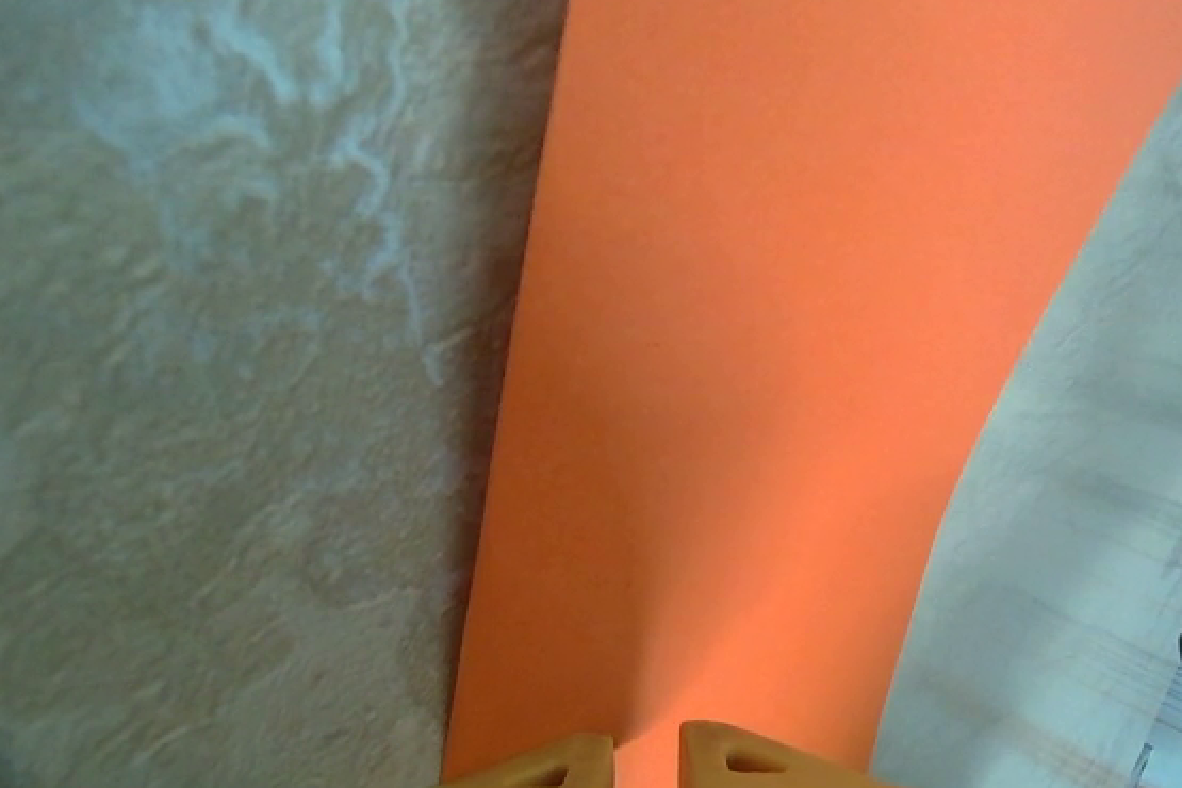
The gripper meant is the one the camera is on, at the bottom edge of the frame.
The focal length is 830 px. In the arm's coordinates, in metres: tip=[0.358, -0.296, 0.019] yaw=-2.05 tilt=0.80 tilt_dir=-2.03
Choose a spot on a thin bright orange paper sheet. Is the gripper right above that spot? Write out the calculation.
Thin bright orange paper sheet: at (808, 337)
Spot straight below the gripper: (598, 730)
Error right in the picture ≈ 0.036 m
Error up in the picture ≈ 0.040 m
Picture right, in the arm's axes = (cos(yaw), sin(yaw)) = (cos(-2.05), sin(-2.05)) = (-0.461, -0.887)
Picture up, in the arm's axes = (-sin(yaw), cos(yaw)) = (0.887, -0.461)
Move = error right × picture right + error up × picture up = 0.036 × (-0.461, -0.887) + 0.040 × (0.887, -0.461) = (0.019, -0.050) m
New position = tip + move = (0.358, -0.296) + (0.019, -0.050) = (0.377, -0.346) m
Length of the move = √(0.019² + (-0.050)²) = 0.053 m
Lined up (within 0.02 m)? 0.053 ≥ 0.02, so no
